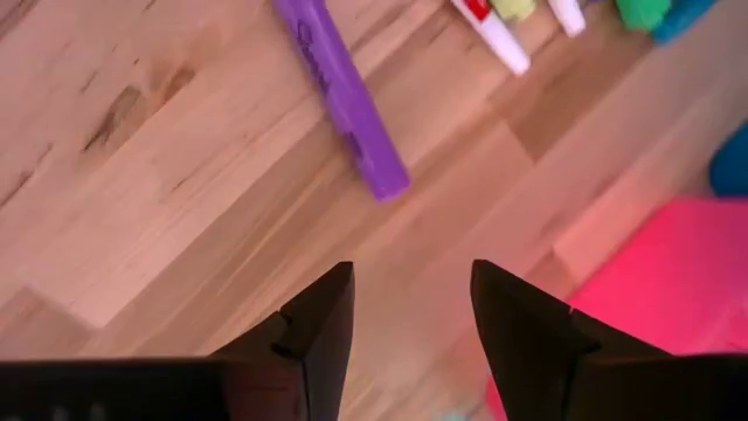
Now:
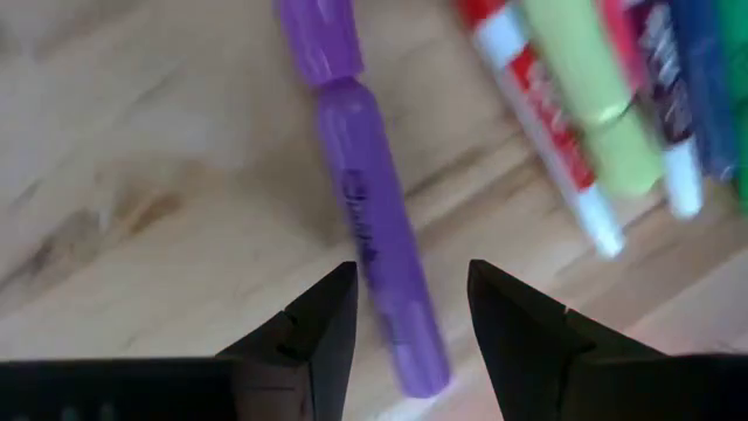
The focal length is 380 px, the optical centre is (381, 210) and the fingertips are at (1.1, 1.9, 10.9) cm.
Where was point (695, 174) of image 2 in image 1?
[577, 1]
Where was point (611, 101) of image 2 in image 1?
out of view
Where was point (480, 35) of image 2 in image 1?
out of view
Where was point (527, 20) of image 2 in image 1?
out of view
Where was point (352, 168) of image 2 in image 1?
[300, 18]
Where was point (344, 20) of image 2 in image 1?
out of view
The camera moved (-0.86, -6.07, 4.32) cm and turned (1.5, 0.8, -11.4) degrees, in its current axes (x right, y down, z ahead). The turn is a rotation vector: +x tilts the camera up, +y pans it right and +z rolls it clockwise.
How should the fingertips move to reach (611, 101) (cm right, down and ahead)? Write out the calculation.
Match in image 1: out of view, so can't triangulate
Depth by eye ≈ 11.2 cm
Right of the camera = (x − centre x) × depth / focal length = (611 − 381) × 11.2 / 380 = 6.8 cm
Down from the camera = (y − centre y) × depth / focal length = (101 − 210) × 11.2 / 380 = -3.2 cm
From the fingertips = (right, down, depth) − fingertips = (6.8, -3.2, 11.2) − (1.1, 1.9, 10.9) = (5.7, -5.1, 0.3) cm
Would the fingertips close on that exact spot? no
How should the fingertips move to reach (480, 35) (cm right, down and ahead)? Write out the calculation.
Match in image 1: out of view, so can't triangulate
Depth by eye ≈ 10.1 cm
Right of the camera = (x − centre x) × depth / focal length = (480 − 381) × 10.1 / 380 = 2.6 cm
Down from the camera = (y − centre y) × depth / focal length = (35 − 210) × 10.1 / 380 = -4.7 cm
From the fingertips = (right, down, depth) − fingertips = (2.6, -4.7, 10.1) − (1.1, 1.9, 10.9) = (1.5, -6.6, -0.8) cm
Would the fingertips close on that exact spot? no
